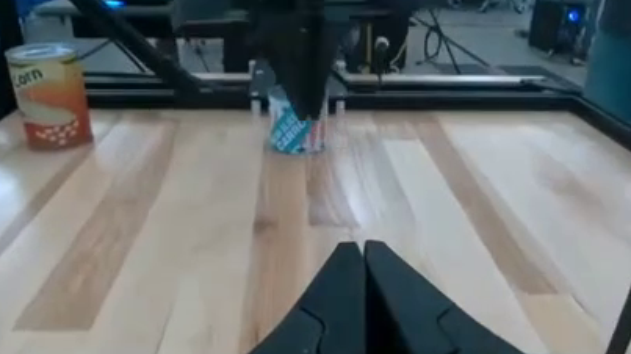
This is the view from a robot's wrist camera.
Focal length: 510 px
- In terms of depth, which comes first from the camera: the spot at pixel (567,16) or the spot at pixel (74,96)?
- the spot at pixel (74,96)
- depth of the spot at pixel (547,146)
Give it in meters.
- 0.581 metres
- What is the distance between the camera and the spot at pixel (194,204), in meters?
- 0.440 metres
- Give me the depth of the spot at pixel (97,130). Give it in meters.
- 0.607 metres
